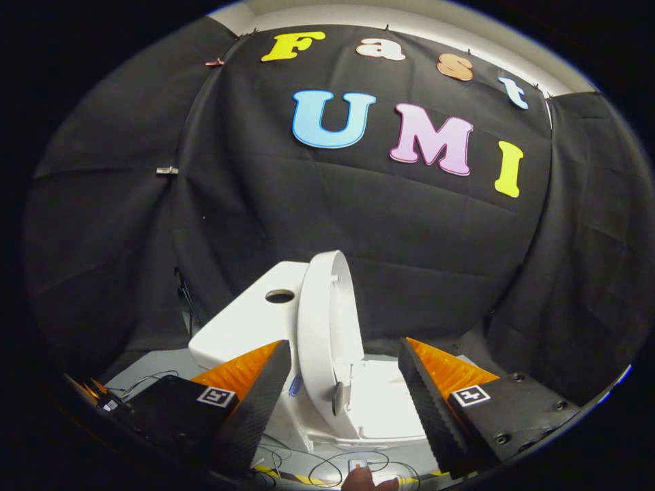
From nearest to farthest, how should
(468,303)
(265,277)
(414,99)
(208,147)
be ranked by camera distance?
(265,277) < (414,99) < (208,147) < (468,303)

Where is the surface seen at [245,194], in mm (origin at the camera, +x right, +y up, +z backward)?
(-323, 232, -818)

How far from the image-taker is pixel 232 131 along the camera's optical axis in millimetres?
733

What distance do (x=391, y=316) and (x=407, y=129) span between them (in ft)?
3.046

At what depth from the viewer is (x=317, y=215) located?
82.3 cm

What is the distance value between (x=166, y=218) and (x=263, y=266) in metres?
0.533

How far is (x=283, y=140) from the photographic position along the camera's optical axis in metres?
0.743

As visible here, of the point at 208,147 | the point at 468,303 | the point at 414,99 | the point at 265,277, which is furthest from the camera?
the point at 468,303

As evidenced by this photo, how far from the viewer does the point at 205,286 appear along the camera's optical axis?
3.224ft

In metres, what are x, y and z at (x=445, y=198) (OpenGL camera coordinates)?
(0.455, 0.219, -0.771)

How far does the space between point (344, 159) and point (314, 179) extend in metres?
0.139

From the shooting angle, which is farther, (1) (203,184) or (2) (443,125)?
(1) (203,184)

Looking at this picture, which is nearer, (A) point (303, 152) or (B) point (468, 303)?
(A) point (303, 152)

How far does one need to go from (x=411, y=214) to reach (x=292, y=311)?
0.670 meters

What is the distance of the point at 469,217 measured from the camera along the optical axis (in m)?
0.786

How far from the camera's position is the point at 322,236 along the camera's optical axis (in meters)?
0.847

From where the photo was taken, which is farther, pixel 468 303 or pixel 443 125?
pixel 468 303

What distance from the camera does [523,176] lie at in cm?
70.5

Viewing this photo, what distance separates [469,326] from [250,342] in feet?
3.996

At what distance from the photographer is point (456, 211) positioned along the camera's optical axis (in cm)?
78.3

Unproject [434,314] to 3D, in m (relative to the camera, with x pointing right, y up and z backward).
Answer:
(0.518, -0.382, -0.949)

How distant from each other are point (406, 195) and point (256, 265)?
693mm

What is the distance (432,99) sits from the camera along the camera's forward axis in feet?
2.140
